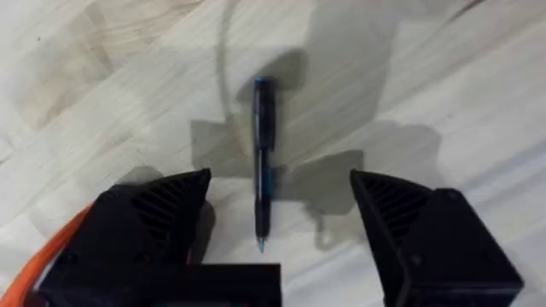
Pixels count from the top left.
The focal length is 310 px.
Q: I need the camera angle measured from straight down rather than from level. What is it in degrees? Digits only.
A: 18
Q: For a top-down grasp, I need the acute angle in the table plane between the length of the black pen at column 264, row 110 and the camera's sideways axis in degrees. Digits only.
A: 89
